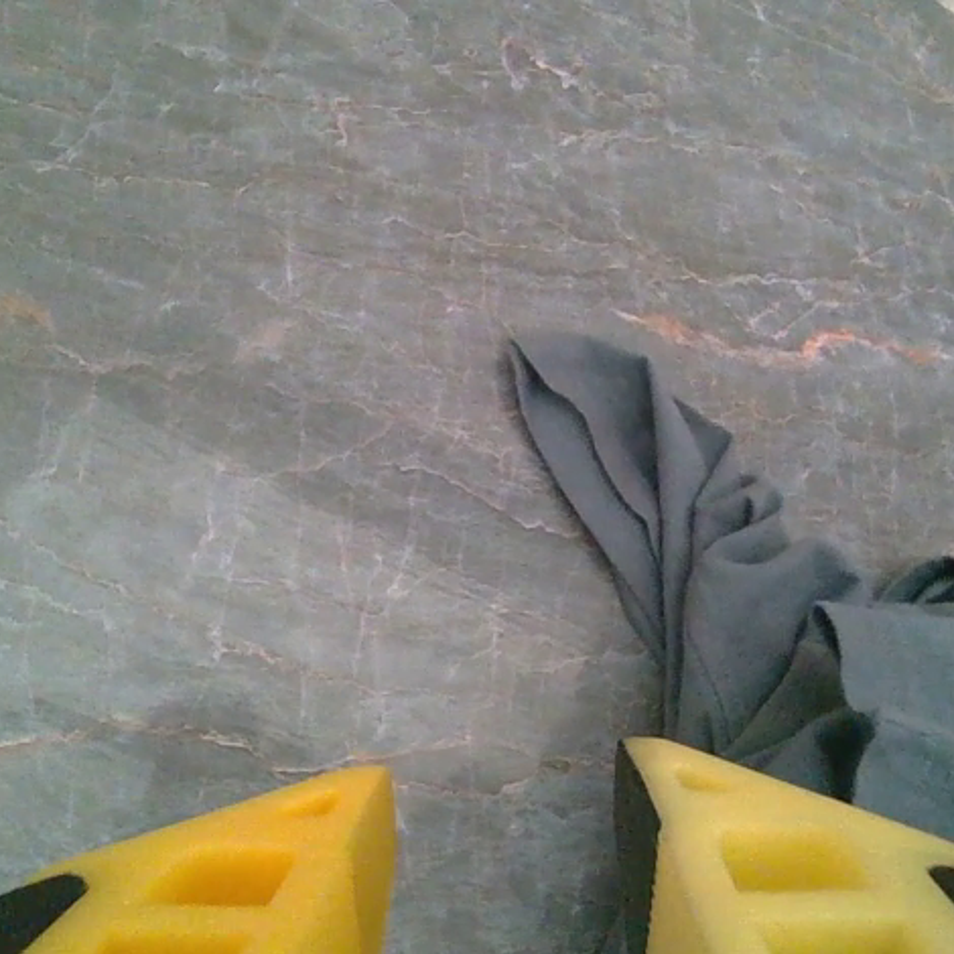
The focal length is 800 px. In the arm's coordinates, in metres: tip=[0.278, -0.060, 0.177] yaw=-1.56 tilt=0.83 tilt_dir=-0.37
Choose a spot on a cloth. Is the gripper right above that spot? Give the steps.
Cloth: pixel (883, 701)
Going straight down, the gripper lands at: (304, 759)
Error right in the image ≈ 0.132 m
Error up in the image ≈ 0.013 m
Image right, in the arm's axes = (cos(yaw), sin(yaw)) = (cos(-1.56), sin(-1.56)) = (0.011, -1.000)
Image up, in the arm's axes = (-sin(yaw), cos(yaw)) = (1.000, 0.011)
Move = error right * image right + error up * image up = 0.132 * (0.011, -1.000) + 0.013 * (1.000, 0.011) = (0.014, -0.132) m
Target = tip + move = (0.278, -0.060) + (0.014, -0.132) = (0.292, -0.192) m
Distance to move = sqrt(0.014^2 + (-0.132)^2) = 0.133 m
Lined up (within 0.02 m)? 0.133 >= 0.02, so no
